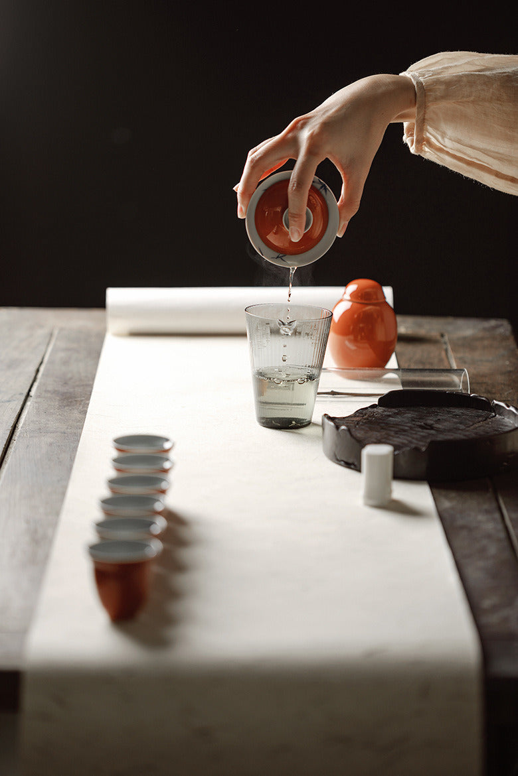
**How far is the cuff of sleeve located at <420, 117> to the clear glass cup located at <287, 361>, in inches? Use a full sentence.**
The 3D distance between the cuff of sleeve located at <420, 117> and the clear glass cup located at <287, 361> comes to 11.5 in.

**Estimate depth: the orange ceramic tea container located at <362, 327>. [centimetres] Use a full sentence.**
From the lens, the orange ceramic tea container located at <362, 327> is about 145.5 cm away.

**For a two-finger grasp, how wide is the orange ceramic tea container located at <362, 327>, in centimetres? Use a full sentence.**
To grasp the orange ceramic tea container located at <362, 327>, the gripper must open about 7.2 cm.

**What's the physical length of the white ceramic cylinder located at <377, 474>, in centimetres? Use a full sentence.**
At its longest, the white ceramic cylinder located at <377, 474> measures roughly 4.8 cm.

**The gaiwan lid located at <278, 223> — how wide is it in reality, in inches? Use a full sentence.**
To fit around the gaiwan lid located at <278, 223>, the fingers should spread 3.5 in.

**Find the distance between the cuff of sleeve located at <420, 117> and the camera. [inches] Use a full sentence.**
From the lens, the cuff of sleeve located at <420, 117> is about 52.4 in away.

